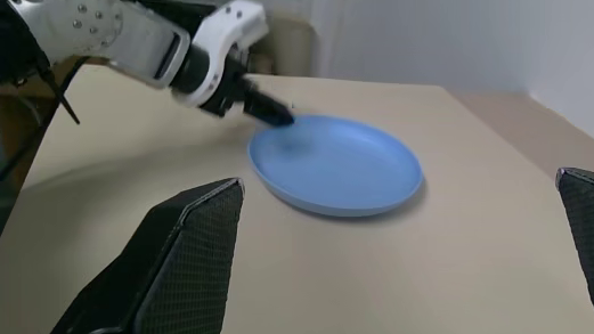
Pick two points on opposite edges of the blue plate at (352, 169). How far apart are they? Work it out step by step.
True size: about 18.5 cm
Edge pixels: (249, 152), (421, 181)
Size in pixels = sqrt((421 - 249)^2 + (181 - 152)^2) = 174 px
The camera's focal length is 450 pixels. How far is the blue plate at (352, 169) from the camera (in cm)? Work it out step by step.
Distance from the camera = focal length * true size / size in pixels = 450 * 18.5 / 174 = 47.8 cm
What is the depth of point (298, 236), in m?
0.40
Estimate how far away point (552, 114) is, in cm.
79.9
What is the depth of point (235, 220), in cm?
9.6
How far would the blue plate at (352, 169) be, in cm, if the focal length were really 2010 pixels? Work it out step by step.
Distance from the camera = focal length * true size / size in pixels = 2010 * 18.5 / 174 = 213.7 cm
